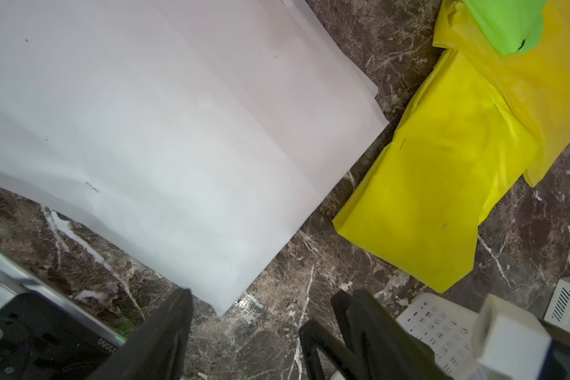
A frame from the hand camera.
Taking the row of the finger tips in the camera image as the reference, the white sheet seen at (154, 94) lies above it.
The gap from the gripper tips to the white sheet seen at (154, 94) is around 0.18 meters.
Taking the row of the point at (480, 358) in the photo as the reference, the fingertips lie above it.
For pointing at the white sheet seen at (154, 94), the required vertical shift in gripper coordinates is up.
